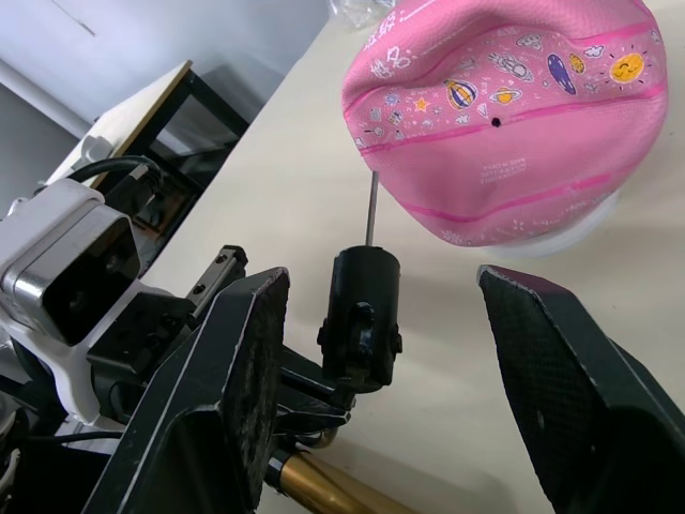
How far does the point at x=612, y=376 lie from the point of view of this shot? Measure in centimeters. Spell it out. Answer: Six centimetres
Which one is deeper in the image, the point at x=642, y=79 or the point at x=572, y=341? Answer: The point at x=642, y=79
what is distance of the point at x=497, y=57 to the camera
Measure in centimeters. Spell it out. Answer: Twenty-three centimetres
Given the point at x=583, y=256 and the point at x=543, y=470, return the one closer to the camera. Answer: The point at x=543, y=470
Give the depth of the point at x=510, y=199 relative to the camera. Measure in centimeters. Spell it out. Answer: Twenty-five centimetres
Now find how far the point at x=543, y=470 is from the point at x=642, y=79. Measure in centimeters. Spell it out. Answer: Twenty centimetres
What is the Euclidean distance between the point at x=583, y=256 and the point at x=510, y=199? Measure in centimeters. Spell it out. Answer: Six centimetres
